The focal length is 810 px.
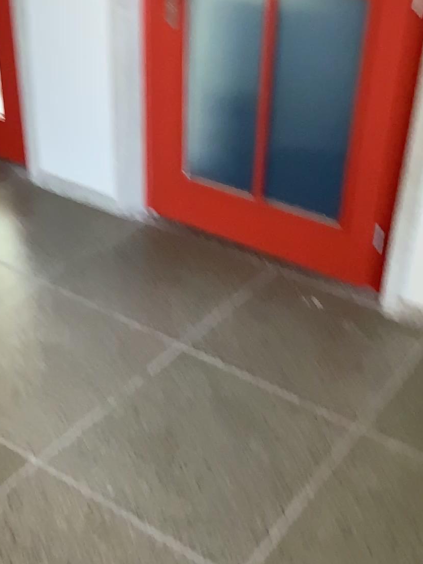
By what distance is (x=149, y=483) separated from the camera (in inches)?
89.4

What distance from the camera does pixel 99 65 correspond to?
3357 mm

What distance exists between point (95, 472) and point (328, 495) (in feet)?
2.15

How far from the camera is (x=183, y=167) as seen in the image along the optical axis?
3.55 metres

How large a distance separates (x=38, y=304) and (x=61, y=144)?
3.19ft

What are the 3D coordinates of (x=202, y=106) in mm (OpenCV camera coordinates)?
(-40, -781, 3591)

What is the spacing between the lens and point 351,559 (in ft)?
6.81

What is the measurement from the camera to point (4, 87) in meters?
3.67

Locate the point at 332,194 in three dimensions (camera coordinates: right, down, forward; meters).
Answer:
(0.46, -0.33, 3.05)

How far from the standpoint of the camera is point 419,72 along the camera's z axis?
8.45 ft

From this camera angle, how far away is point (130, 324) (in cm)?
292

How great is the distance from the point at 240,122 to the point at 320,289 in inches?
35.1

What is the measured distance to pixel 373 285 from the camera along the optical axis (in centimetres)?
308

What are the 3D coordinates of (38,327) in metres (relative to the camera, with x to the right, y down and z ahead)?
(-0.61, 0.16, 2.88)

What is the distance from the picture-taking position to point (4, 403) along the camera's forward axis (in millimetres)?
2539
